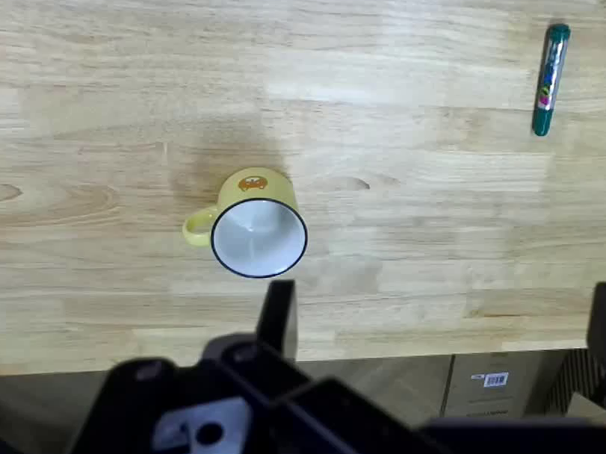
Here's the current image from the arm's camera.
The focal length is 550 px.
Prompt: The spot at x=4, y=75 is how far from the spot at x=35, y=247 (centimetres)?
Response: About 19.2 centimetres

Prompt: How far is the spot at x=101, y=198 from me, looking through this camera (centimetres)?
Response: About 61.0 centimetres

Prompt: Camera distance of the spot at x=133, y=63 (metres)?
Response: About 0.539 metres

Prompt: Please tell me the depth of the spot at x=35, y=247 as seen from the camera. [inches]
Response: About 25.0 inches

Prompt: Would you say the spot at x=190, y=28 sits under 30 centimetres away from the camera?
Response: No

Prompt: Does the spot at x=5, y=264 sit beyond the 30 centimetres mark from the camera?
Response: Yes

